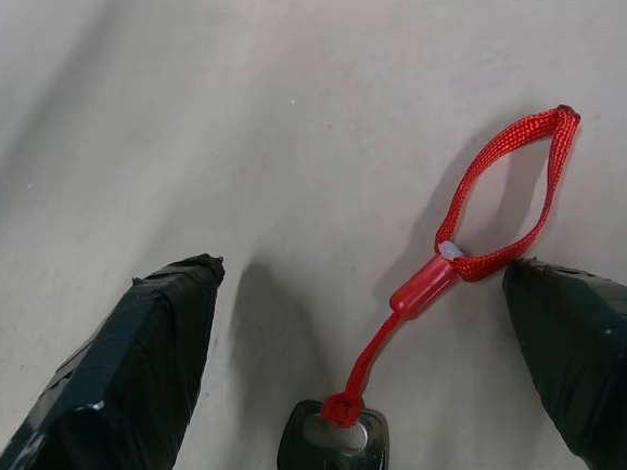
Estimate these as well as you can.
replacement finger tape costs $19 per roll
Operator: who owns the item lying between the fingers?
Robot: Can't tell from the photo who owns it.
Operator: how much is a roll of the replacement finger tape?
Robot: It's $19 per roll.
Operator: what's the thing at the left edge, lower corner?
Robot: a gripper finger wrapped in black tape
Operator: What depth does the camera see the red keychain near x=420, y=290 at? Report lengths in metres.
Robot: 0.097 metres.
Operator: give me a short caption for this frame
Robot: Red strap with dark tag between gripper fingers
